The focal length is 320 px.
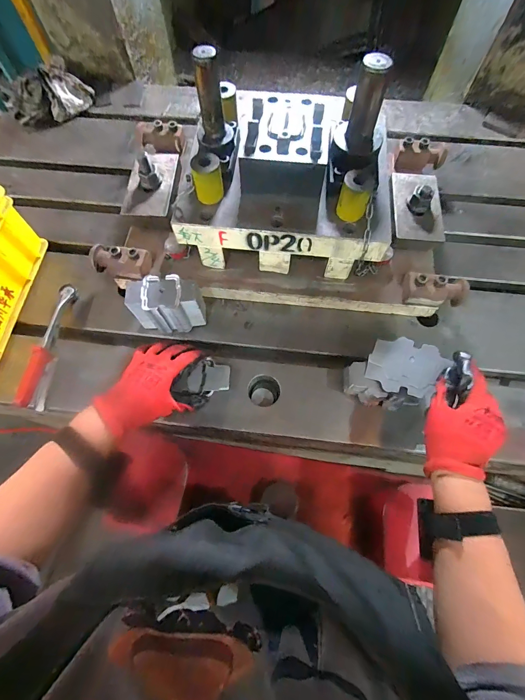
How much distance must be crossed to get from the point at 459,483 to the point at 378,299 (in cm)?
30.4

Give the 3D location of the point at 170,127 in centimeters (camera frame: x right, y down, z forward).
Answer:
(-19.2, -46.2, 67.3)

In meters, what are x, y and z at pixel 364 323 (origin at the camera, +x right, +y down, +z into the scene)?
(0.177, -0.046, 0.560)

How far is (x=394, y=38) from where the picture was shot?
1528 millimetres

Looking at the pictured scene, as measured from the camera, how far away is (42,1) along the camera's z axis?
759 mm

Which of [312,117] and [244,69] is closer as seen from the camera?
[312,117]

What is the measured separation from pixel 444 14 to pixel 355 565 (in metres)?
2.110

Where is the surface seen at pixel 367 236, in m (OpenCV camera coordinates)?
(0.152, -0.164, 0.467)

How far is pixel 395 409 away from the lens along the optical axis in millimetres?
496

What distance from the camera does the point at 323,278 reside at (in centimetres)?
56.0

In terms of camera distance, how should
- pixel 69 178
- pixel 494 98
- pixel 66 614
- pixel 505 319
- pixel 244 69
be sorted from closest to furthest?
pixel 66 614 → pixel 505 319 → pixel 69 178 → pixel 494 98 → pixel 244 69

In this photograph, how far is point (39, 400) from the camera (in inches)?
20.22

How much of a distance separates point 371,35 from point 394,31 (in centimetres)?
10.5

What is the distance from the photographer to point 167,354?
1.507ft

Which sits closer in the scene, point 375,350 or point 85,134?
point 375,350

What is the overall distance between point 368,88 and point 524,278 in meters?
0.454

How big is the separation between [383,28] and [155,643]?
7.303 feet

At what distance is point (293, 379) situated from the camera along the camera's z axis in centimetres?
52.4

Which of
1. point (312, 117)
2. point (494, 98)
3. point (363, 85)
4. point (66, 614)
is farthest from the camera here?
point (494, 98)

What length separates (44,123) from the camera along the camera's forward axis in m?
0.777

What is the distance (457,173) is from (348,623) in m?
0.853

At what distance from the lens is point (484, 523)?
0.337 meters

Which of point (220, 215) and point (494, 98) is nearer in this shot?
point (220, 215)
